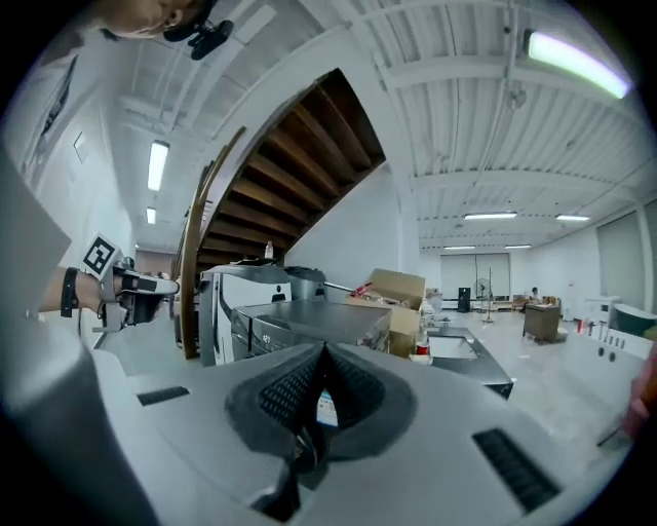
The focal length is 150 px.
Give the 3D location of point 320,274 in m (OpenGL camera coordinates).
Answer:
(-0.089, -0.087, -1.680)

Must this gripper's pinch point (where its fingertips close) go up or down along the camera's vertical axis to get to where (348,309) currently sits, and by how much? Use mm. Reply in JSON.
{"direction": "down", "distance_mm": 160}

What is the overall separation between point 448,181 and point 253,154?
2410 mm

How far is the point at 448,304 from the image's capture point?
461.6cm

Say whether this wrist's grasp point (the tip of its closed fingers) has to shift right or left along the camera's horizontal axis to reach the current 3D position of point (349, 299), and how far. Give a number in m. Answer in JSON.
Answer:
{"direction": "right", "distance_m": 0.155}

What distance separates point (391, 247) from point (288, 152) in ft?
4.53

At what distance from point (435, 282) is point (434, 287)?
171 mm

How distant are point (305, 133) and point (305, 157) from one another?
24.2 centimetres

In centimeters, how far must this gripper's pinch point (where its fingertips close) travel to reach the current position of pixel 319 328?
37.2

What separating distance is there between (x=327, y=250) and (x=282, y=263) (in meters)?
0.79

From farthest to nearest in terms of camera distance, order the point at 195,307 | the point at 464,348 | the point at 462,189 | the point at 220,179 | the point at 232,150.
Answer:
the point at 462,189 → the point at 195,307 → the point at 220,179 → the point at 232,150 → the point at 464,348

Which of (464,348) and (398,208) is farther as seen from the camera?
(398,208)

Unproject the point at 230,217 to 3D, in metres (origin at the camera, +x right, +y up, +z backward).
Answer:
(-1.051, 0.530, -1.454)

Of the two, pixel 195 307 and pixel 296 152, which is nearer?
pixel 296 152

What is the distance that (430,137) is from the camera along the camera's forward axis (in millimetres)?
1225

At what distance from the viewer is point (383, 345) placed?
1.964 ft

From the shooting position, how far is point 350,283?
1829 mm

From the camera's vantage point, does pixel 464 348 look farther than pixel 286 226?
No

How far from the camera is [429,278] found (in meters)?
4.50

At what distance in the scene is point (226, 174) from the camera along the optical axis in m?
1.15

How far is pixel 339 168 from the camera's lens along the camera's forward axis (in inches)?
60.51

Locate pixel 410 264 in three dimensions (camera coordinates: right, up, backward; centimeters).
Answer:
(108.5, 3.1, -193.7)

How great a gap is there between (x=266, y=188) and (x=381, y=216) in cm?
129.9

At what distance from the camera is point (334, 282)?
1.93m

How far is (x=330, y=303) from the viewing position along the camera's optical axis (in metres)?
0.93

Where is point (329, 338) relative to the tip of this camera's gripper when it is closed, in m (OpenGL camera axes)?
(0.007, -0.127, -0.262)

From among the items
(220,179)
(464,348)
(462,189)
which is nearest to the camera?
(464,348)
